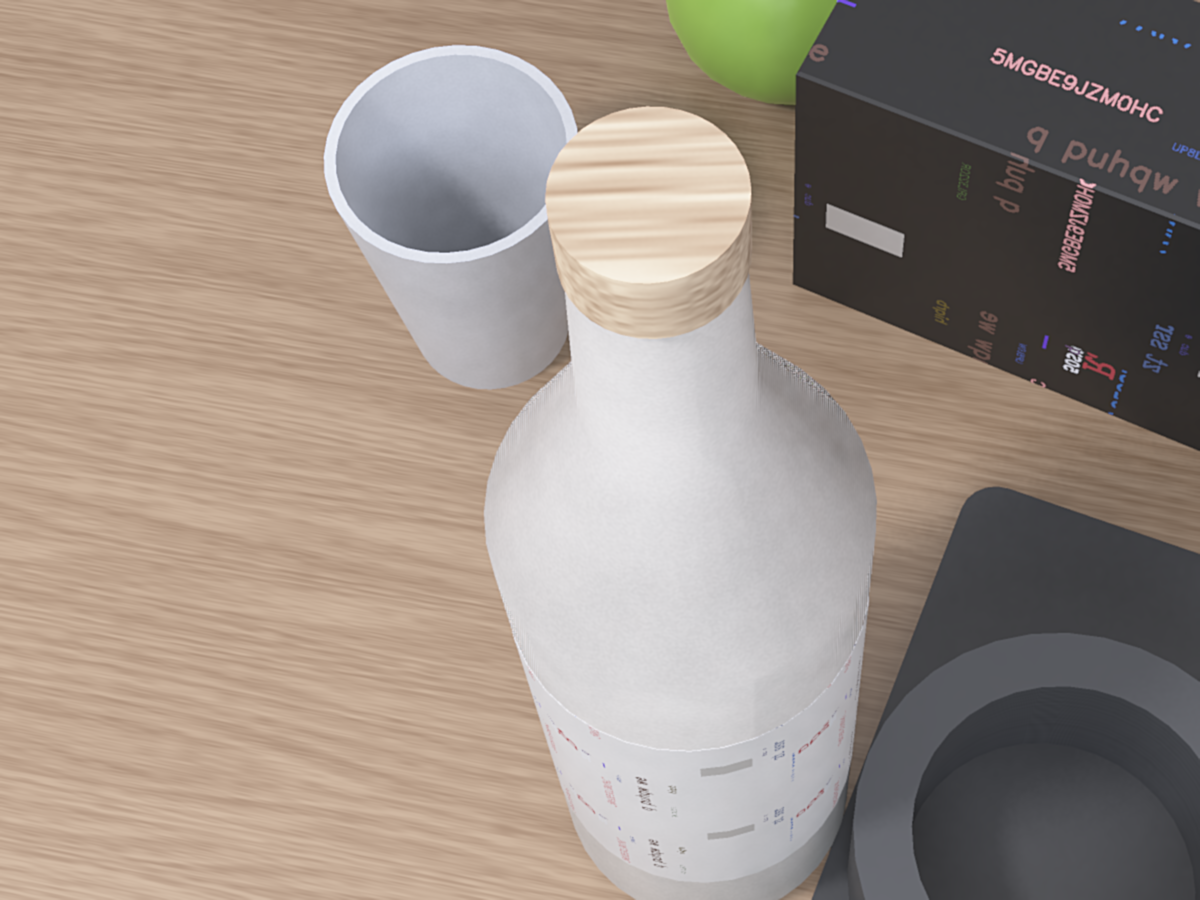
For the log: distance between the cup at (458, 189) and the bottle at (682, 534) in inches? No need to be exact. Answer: Approximately 11in.
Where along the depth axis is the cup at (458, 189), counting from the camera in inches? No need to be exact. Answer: Approximately 25in.
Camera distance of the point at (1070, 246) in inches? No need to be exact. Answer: Approximately 22in.
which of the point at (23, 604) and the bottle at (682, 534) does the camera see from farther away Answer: The point at (23, 604).
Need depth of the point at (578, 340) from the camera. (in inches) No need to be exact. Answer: Approximately 13in.
